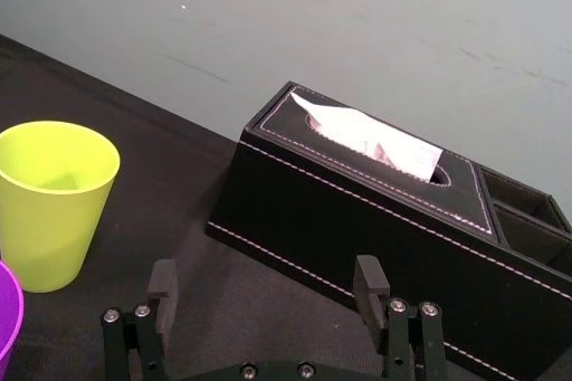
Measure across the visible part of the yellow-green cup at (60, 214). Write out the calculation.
Physical size ≈ 9.4 cm
Edges: (51, 121), (68, 283)
Size in the image = √((68 − 51)² + (283 − 121)²) = 163 px
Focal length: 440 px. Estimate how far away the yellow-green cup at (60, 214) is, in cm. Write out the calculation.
Distance = focal length × physical size / size in the image = 440 × 9.4 / 163 = 25.4 cm
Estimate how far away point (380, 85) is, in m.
0.65
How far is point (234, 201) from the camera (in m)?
0.31
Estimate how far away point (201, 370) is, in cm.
23.9
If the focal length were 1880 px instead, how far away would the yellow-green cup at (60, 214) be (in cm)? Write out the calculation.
Distance = focal length × physical size / size in the image = 1880 × 9.4 / 163 = 108.4 cm
